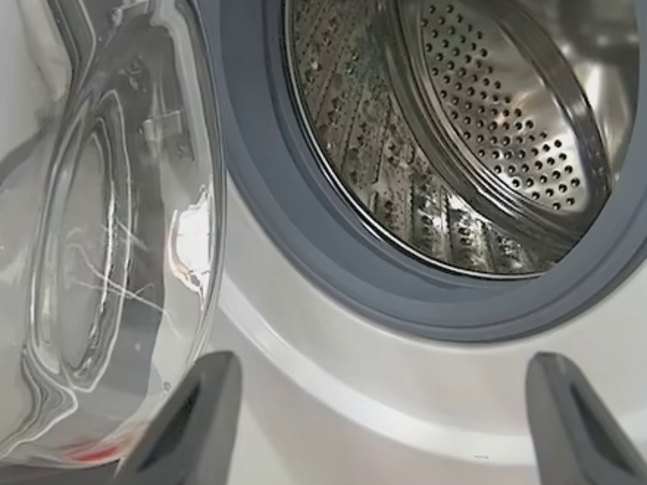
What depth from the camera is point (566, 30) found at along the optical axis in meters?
0.683

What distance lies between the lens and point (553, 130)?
2.335 feet

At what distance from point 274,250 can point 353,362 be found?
100mm

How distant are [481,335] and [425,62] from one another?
386 millimetres

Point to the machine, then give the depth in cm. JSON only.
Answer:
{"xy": [381, 376], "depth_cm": 50.7}

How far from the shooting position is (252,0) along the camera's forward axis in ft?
1.609

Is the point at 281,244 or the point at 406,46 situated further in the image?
the point at 406,46

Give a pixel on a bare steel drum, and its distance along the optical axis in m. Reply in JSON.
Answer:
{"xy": [480, 24], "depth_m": 0.709}

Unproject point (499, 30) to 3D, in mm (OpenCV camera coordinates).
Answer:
(173, -210, 707)

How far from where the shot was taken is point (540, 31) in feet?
2.279

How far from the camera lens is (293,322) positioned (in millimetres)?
545

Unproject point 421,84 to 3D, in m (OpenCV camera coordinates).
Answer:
(0.101, -0.164, 0.750)

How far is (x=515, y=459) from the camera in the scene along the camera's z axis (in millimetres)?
434

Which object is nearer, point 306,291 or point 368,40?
point 306,291

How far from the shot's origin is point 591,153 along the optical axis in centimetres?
70.2

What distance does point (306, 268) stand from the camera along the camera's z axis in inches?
20.21

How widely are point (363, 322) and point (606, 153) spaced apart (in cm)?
34.6

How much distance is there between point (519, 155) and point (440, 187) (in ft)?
0.286
